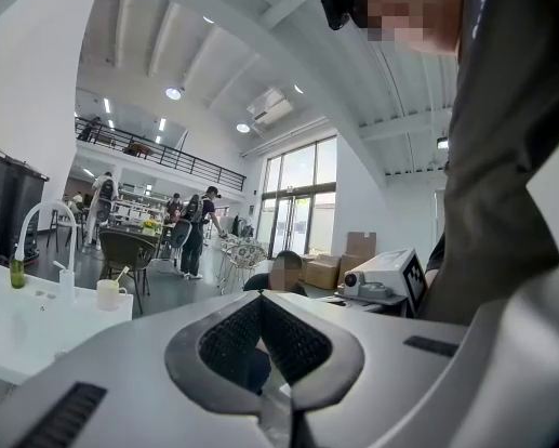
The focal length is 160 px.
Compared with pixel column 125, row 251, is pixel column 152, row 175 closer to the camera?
No.
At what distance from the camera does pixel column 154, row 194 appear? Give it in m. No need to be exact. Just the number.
4.9
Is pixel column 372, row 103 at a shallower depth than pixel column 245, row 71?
Yes.
